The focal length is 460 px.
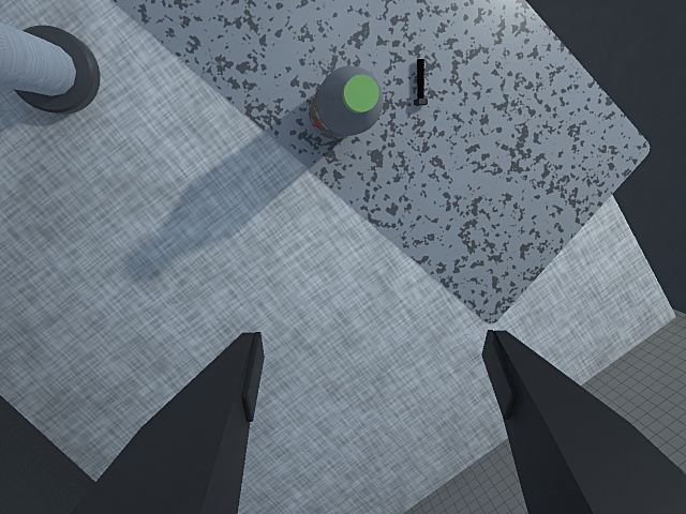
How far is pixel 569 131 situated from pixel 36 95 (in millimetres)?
651

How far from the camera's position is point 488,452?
28.15 inches

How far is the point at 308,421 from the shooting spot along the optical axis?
0.660m

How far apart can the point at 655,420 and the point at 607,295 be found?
0.179m

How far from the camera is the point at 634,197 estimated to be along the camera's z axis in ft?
4.964

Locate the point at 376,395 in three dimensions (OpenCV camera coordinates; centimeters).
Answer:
(4.9, 20.1, 66.7)

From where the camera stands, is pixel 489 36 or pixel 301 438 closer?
pixel 489 36

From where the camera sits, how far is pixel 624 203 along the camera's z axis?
151.3 centimetres

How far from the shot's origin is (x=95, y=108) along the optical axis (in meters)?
0.534

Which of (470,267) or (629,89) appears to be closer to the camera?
(470,267)

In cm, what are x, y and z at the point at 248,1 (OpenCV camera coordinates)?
(-10.9, -29.5, 53.1)

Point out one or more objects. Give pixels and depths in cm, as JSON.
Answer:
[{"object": "bolt", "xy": [420, 84], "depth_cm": 56.6}, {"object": "bottle", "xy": [354, 99], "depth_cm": 39.0}]

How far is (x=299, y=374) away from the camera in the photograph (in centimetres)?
64.2

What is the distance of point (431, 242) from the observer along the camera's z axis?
0.626 meters

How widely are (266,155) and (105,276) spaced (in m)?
0.253

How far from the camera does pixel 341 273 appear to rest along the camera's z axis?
0.619 meters

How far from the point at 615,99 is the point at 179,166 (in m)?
1.415

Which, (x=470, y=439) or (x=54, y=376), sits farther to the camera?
(x=470, y=439)
